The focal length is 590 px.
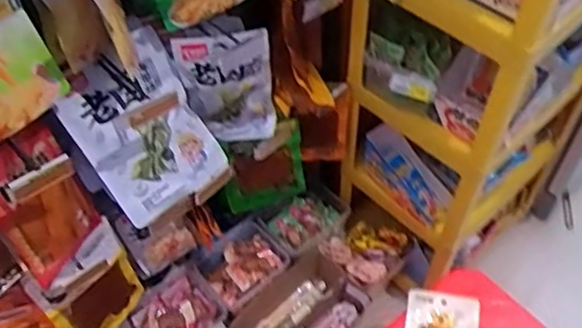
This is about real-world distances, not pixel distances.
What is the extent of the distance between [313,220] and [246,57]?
68.1 centimetres

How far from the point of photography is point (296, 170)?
1.354 meters

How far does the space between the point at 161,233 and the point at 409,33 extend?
61.7cm

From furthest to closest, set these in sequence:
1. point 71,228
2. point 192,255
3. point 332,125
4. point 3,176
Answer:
point 192,255 → point 332,125 → point 71,228 → point 3,176

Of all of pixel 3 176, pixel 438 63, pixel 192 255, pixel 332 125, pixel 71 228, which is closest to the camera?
pixel 3 176

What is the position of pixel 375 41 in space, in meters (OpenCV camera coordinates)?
(0.161, -0.232, 1.128)

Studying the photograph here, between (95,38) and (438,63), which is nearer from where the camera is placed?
(95,38)

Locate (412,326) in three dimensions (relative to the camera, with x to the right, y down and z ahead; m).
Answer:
(0.225, 0.301, 1.099)

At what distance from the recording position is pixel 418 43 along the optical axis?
3.720ft

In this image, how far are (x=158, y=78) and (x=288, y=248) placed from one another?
0.655 m

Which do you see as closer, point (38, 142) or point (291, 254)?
point (38, 142)

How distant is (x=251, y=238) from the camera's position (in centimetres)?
151.7

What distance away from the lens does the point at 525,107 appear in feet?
3.522

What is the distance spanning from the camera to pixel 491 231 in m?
1.649

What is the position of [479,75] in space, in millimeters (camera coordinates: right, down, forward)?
(372, -174, 1171)

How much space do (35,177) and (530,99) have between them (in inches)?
32.65

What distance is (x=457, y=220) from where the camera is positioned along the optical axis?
1311 mm

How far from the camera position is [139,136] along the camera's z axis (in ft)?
3.272

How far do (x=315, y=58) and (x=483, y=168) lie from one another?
0.418m

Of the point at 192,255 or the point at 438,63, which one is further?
the point at 192,255

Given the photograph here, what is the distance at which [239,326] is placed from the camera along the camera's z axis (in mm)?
1472

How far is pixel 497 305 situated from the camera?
3.612 ft

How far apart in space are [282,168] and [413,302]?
0.420m
